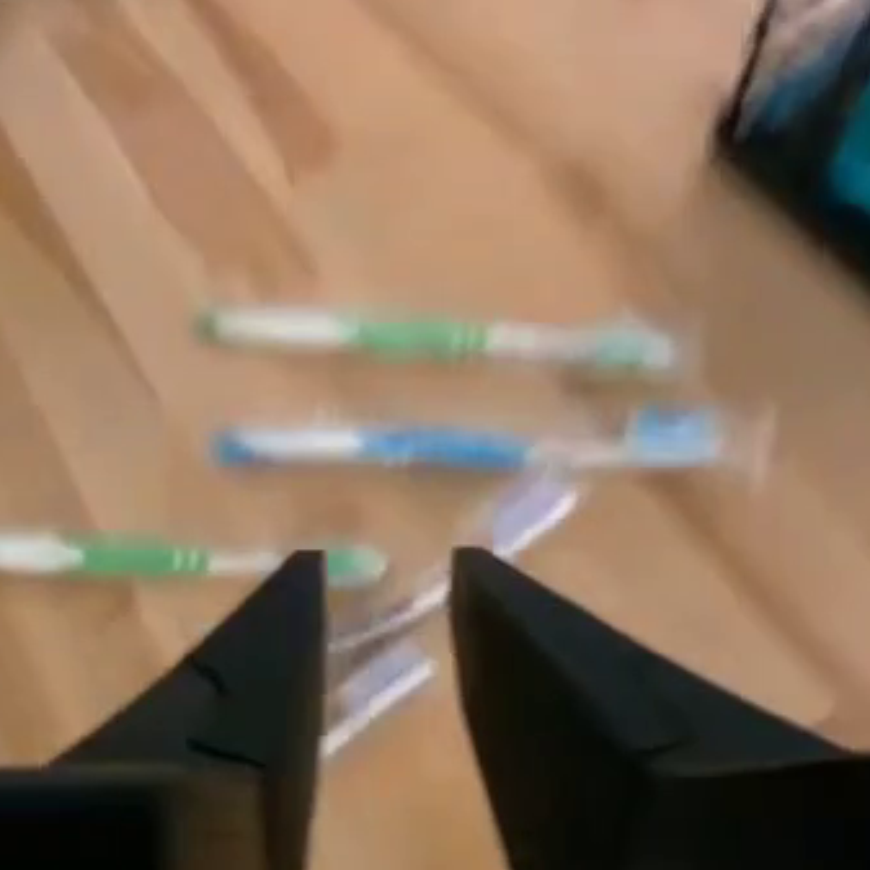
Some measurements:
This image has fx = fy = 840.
### Does the hand's line of travel pass the wrapped toothbrushes seen at (422, 334) at a distance of 2 cm or less? Write 1 for yes and 0 for no.
0

### What depth does the camera see the wrapped toothbrushes seen at (422, 334) at in centimeters? Number only.
32.7

